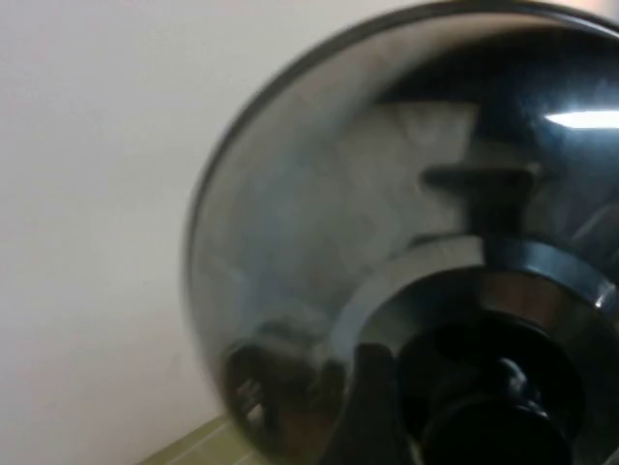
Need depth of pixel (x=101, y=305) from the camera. Around 460 millimeters.
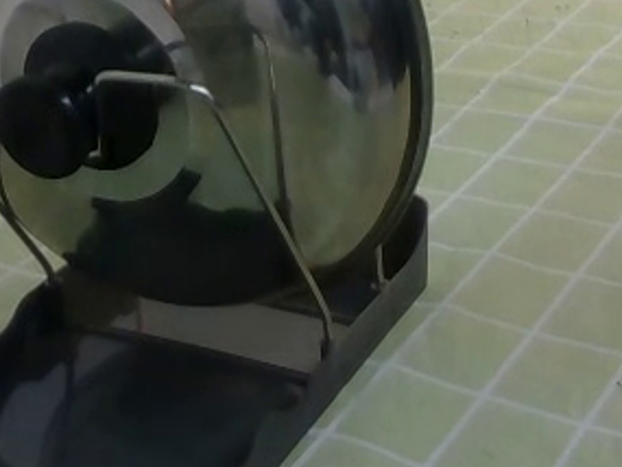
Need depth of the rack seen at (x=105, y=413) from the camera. Around 510 millimeters.
